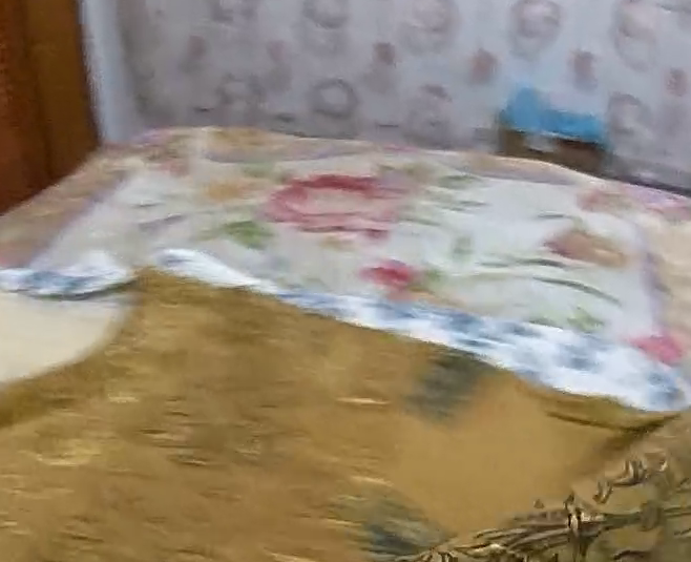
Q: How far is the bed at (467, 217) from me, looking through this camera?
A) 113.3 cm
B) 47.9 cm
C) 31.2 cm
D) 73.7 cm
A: A
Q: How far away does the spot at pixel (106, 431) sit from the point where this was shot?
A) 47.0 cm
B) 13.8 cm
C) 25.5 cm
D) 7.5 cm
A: C
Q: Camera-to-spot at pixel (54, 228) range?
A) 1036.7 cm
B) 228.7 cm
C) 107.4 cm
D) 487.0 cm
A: C
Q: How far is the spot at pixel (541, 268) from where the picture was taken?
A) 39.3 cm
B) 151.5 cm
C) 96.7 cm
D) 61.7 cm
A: C
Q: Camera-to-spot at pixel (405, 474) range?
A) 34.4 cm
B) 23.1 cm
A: B
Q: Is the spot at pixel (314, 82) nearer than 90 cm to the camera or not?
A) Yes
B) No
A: B
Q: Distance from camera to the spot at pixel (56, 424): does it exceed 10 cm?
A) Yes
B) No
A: A
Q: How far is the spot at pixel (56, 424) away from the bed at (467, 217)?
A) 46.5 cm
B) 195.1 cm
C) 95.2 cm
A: C
